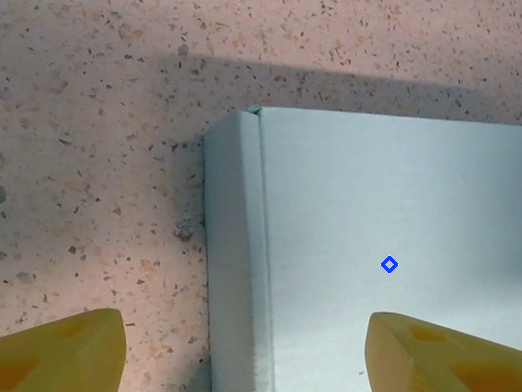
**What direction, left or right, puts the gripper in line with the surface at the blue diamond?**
Right.

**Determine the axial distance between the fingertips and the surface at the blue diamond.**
Roughly 5.3 cm.

